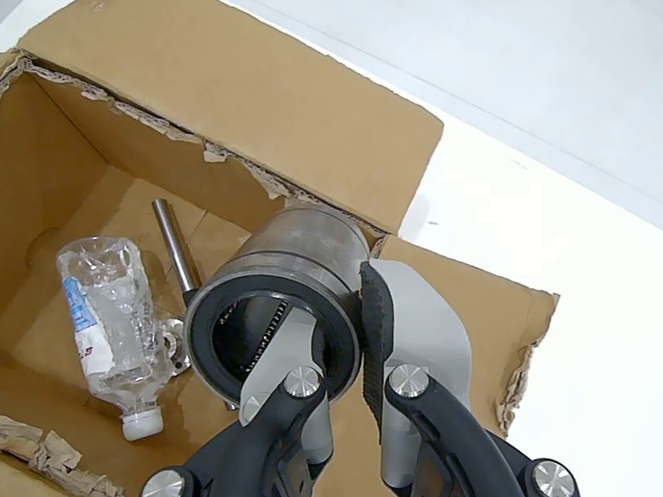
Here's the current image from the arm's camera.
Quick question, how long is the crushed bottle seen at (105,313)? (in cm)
I'd guess 17.6cm.

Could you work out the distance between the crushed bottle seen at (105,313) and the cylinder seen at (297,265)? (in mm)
303mm or so.

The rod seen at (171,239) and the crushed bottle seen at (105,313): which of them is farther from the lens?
The rod is further.

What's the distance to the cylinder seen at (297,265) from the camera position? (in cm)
The camera is 11.4cm from the cylinder seen at (297,265).

